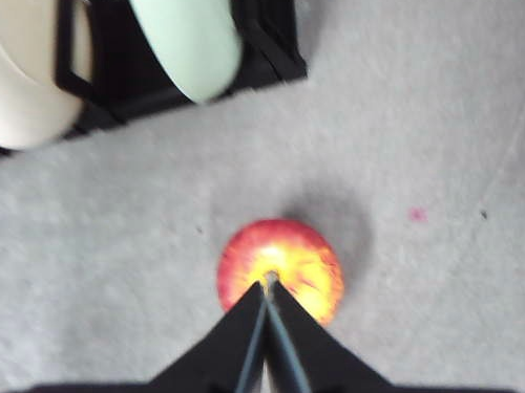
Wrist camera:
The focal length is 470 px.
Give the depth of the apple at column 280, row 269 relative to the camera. 27 centimetres
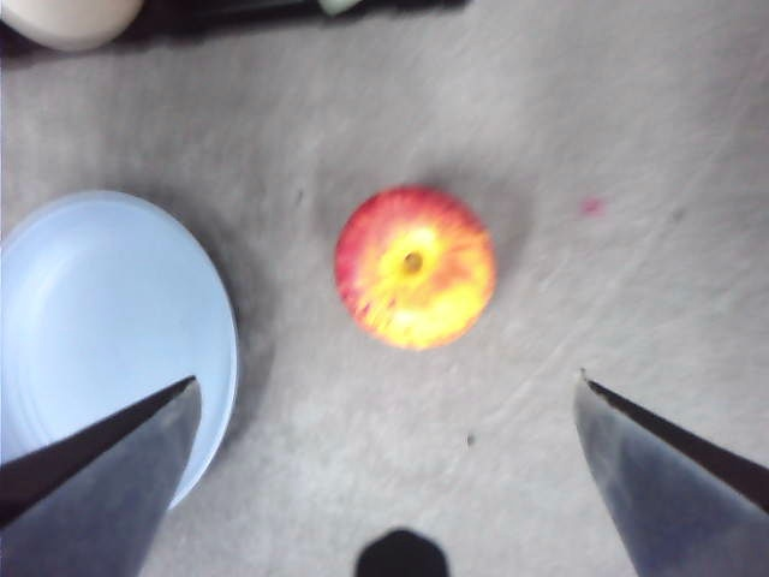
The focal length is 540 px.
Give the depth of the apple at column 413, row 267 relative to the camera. 23 centimetres
